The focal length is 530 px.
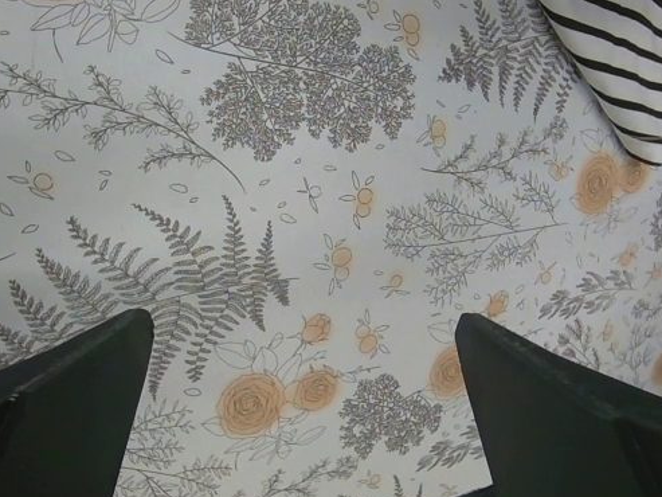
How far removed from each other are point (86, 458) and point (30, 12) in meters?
0.186

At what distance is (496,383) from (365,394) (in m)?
0.220

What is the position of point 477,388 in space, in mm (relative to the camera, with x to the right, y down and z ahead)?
(38, 36, 136)

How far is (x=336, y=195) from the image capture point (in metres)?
0.291

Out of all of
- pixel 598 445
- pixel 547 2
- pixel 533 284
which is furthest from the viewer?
pixel 533 284

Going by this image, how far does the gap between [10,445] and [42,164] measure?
0.173 m

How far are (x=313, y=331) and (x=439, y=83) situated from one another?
0.523 feet

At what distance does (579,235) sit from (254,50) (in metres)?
0.274

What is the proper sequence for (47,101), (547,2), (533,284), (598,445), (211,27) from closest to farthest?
1. (598,445)
2. (47,101)
3. (211,27)
4. (547,2)
5. (533,284)

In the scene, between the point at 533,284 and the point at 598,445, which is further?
the point at 533,284

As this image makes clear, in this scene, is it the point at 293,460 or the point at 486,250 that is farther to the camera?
the point at 486,250

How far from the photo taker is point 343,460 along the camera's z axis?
336 mm

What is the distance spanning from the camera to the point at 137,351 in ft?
0.450

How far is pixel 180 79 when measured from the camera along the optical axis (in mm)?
240

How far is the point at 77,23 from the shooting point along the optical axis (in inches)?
8.48

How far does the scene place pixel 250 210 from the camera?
26.9 cm

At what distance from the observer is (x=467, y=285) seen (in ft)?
1.156

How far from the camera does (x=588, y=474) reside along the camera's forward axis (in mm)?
82

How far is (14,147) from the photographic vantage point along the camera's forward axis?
0.702ft

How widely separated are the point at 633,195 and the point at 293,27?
0.988ft

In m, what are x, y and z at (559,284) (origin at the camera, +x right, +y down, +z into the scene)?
(0.169, 0.026, 0.395)

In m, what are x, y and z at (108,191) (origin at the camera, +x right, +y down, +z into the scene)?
(-0.101, -0.026, 0.235)

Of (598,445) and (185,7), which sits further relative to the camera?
(185,7)
